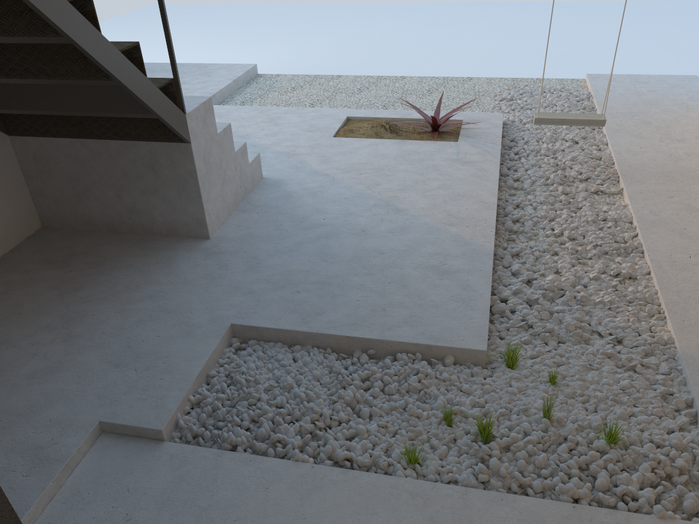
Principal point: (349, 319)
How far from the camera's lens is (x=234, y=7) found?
15515mm

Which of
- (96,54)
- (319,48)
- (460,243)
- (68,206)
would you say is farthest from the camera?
(319,48)

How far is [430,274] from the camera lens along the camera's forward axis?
315 centimetres

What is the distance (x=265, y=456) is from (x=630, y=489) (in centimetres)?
132

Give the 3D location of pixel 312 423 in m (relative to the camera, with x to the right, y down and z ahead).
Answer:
(-0.15, 0.42, 2.42)

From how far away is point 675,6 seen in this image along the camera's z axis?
1309cm

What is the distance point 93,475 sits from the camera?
222cm

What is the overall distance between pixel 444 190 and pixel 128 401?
2475 mm

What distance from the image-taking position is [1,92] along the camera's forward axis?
3016 mm

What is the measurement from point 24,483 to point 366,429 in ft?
4.11

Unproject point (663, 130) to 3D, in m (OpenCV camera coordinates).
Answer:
(2.56, -1.54, 4.91)

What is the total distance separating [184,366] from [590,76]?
5641 millimetres

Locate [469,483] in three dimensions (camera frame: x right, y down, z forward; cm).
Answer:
(43, 59, 215)

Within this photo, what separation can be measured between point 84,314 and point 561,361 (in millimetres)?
2278

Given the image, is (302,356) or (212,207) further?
(212,207)

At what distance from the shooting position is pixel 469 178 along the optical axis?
13.6 ft

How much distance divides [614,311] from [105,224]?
2.94 m

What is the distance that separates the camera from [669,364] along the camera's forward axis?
2.65 m

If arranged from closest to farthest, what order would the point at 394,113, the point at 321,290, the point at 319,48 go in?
1. the point at 321,290
2. the point at 394,113
3. the point at 319,48

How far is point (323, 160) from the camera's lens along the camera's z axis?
4.52m

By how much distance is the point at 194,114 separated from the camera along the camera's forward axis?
3235 mm

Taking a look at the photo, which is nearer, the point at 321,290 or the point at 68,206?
the point at 321,290

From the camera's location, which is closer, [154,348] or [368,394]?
[368,394]
